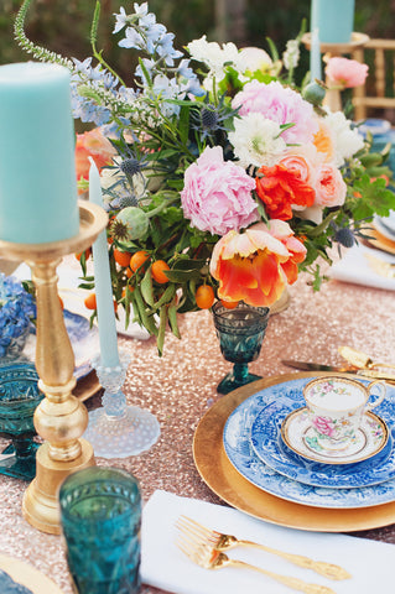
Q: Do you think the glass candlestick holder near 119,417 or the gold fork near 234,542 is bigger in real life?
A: Probably the gold fork.
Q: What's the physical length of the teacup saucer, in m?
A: Around 0.12m, longest side.
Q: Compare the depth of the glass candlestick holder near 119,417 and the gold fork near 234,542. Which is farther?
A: the glass candlestick holder
